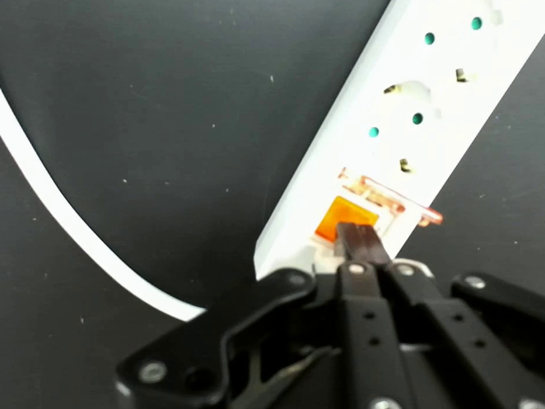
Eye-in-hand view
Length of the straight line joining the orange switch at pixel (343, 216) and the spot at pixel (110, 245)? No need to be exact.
12 cm
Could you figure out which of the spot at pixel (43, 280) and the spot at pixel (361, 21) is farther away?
the spot at pixel (43, 280)
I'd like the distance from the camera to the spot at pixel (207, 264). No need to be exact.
22 cm
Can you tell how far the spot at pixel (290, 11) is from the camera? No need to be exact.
18 cm
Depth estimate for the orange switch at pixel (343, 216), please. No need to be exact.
18 cm
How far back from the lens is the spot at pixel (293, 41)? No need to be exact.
19 cm
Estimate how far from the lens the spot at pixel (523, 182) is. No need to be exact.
21 cm
